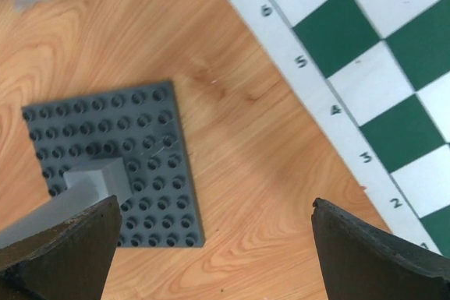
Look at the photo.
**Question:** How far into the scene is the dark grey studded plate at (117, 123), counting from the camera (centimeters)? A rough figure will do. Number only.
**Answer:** 24

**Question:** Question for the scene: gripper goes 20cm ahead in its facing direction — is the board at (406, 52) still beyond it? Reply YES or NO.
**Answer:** NO

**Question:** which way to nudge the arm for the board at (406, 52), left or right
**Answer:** right

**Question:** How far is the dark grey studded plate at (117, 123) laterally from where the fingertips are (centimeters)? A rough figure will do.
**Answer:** left: 7

